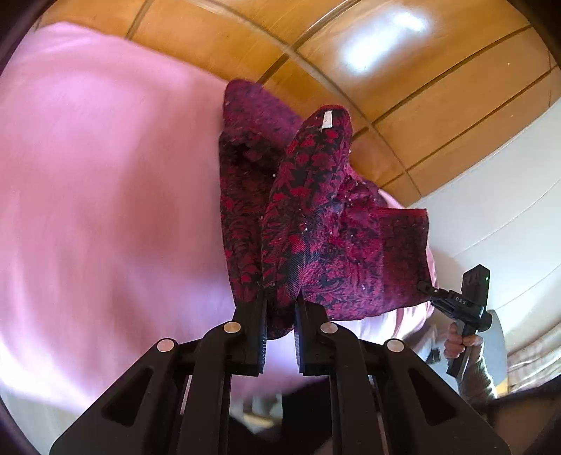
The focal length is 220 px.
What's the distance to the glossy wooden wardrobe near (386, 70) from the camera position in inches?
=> The camera is separated from the glossy wooden wardrobe near (386, 70) by 15.7 inches.
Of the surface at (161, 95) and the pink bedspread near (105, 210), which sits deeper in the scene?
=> From the camera's viewpoint, the farther of the surface at (161, 95) and the pink bedspread near (105, 210) is the surface at (161, 95).
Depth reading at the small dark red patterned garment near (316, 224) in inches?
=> The small dark red patterned garment near (316, 224) appears at a camera distance of 4.1 inches.
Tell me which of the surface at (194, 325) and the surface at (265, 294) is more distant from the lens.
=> Measured from the camera, the farther of the surface at (194, 325) and the surface at (265, 294) is the surface at (194, 325).
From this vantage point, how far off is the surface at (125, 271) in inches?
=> The camera sees the surface at (125, 271) at a depth of 4.7 inches.
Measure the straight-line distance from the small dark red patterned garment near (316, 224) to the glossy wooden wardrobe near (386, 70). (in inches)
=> Measured in 3D, the distance from the small dark red patterned garment near (316, 224) to the glossy wooden wardrobe near (386, 70) is 22.9 inches.
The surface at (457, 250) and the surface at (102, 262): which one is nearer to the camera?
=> For the surface at (457, 250) versus the surface at (102, 262), closer to the camera is the surface at (102, 262).
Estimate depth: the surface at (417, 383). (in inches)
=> From where the picture was taken, the surface at (417, 383) is about 1.8 inches away.
